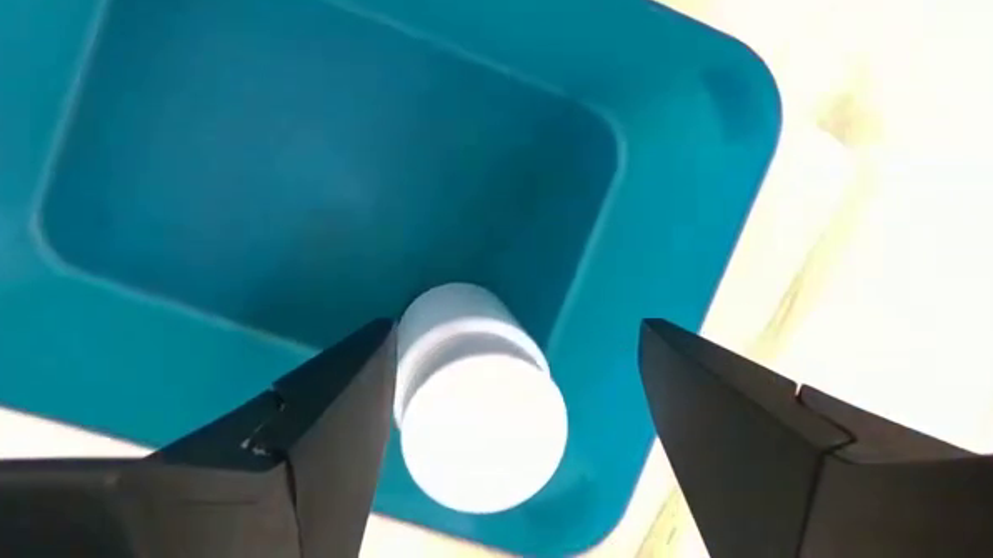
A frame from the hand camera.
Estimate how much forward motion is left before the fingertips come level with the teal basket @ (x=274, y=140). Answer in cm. 7.6 centimetres
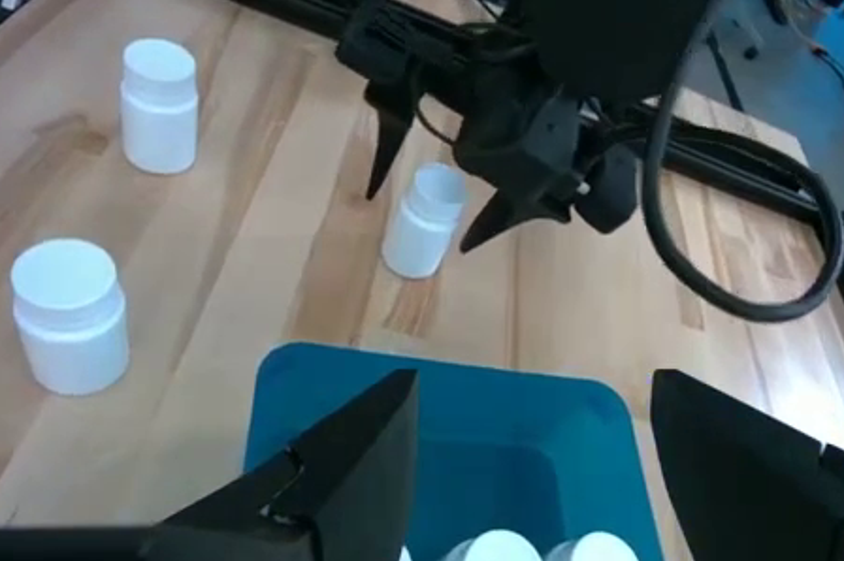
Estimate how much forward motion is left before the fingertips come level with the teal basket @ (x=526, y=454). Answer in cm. 20.8 centimetres
